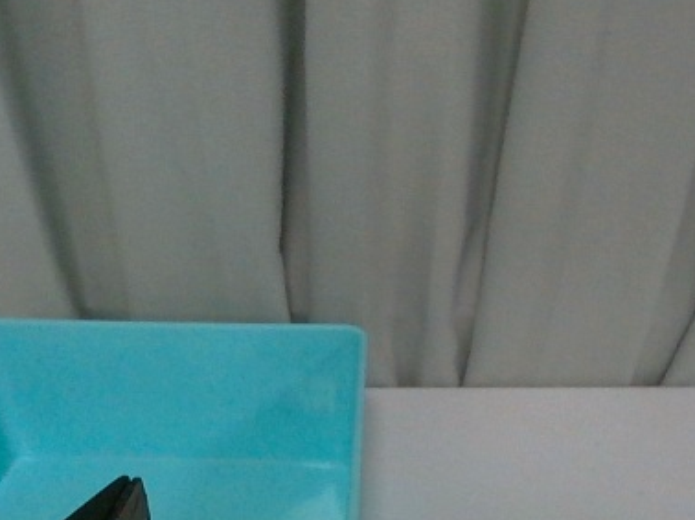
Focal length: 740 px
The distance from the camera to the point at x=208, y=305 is 19.3 inches.
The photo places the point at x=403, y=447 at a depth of 19.2 inches.
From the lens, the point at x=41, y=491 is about 17.7 inches away.
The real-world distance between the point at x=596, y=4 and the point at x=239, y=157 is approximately 8.2 inches.
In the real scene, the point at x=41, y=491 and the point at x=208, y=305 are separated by 6.2 inches, point to point.
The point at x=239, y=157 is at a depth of 16.9 inches.
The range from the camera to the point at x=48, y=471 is 18.4 inches.
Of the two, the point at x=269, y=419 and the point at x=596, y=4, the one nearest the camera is the point at x=596, y=4.
